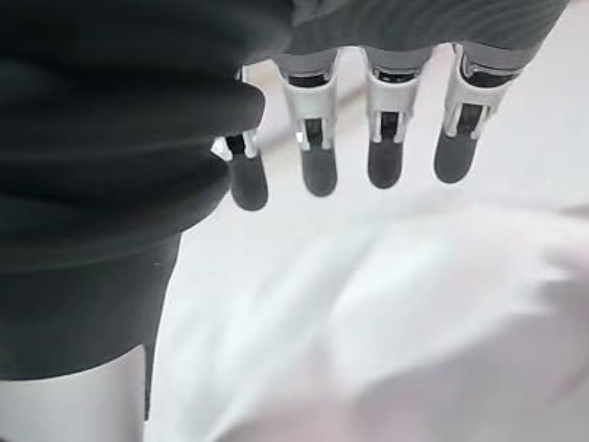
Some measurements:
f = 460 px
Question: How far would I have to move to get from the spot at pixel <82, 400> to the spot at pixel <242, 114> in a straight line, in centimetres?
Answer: 4.5cm

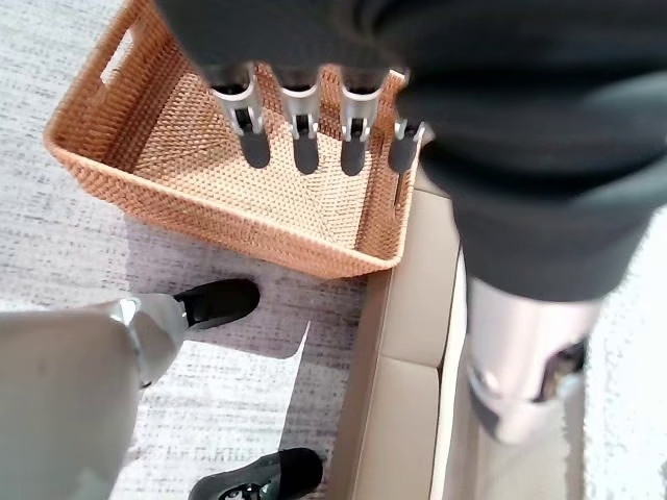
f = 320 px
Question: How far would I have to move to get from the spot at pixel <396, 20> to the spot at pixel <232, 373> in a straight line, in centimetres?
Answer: 58.6cm

